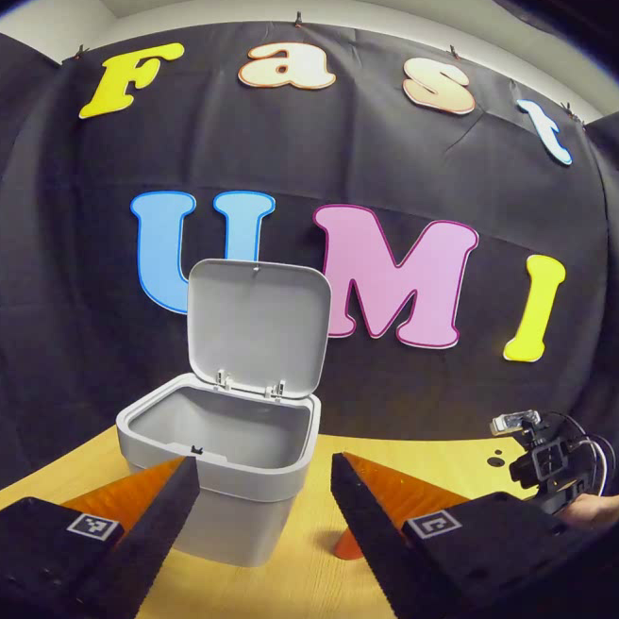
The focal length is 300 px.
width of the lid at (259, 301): 192 mm
